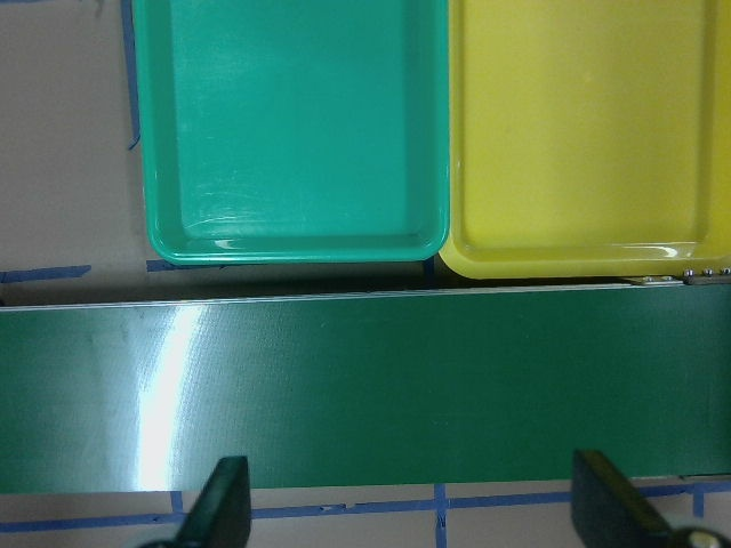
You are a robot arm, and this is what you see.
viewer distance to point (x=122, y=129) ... 46.1 centimetres
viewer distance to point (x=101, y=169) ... 46.5 centimetres
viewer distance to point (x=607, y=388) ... 40.7 centimetres
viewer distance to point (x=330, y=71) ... 45.0 centimetres
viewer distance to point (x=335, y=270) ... 47.1 centimetres
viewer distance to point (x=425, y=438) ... 41.2 centimetres
